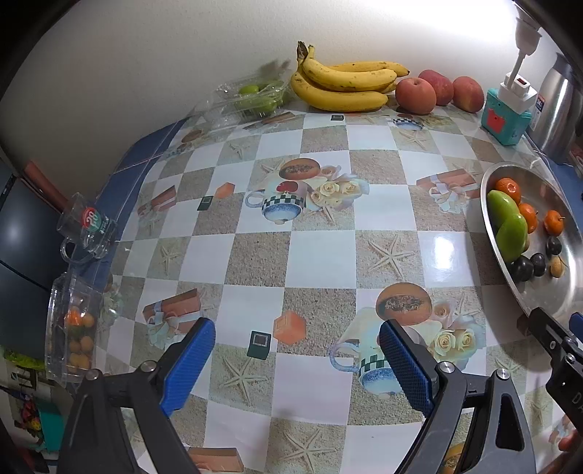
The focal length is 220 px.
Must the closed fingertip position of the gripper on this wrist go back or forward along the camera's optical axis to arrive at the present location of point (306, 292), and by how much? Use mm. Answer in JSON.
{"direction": "forward", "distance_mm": 75}

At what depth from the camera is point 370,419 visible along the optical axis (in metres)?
0.144

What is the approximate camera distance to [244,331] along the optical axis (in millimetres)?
200

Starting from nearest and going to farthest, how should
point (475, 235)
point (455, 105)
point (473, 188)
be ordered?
point (475, 235) < point (473, 188) < point (455, 105)

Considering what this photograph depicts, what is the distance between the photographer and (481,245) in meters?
0.181

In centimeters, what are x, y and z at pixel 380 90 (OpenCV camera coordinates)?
(15.0, -29.1, 29.3)

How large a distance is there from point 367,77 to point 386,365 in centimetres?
39.6

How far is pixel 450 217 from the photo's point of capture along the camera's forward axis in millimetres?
203

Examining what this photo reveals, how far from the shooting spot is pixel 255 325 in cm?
20.1

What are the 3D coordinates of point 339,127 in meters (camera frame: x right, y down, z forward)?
(0.067, -0.196, 0.294)

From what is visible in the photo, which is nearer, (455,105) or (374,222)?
(374,222)

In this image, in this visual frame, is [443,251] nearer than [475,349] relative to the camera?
No

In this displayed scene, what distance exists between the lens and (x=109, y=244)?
0.314 m

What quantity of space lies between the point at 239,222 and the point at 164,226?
13.1 cm

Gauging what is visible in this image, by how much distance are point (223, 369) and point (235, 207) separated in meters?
0.189

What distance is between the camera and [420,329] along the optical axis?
0.166m

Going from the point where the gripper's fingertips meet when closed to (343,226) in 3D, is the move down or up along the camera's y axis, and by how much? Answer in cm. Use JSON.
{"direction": "up", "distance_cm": 6.6}

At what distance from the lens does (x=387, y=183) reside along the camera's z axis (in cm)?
23.8

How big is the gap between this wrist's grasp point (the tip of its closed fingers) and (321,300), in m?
0.073

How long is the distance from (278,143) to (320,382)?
12.30 inches

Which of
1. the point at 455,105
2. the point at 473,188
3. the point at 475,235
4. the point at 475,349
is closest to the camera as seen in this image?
the point at 475,349

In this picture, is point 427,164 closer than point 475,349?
No

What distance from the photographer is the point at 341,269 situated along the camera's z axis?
20.8cm

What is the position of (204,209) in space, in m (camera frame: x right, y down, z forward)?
(-0.124, -0.064, 0.283)

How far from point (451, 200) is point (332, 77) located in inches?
10.46

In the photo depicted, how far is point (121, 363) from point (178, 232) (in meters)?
0.207

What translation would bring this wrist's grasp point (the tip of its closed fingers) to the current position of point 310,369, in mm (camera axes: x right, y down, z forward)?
(13, 61, 43)
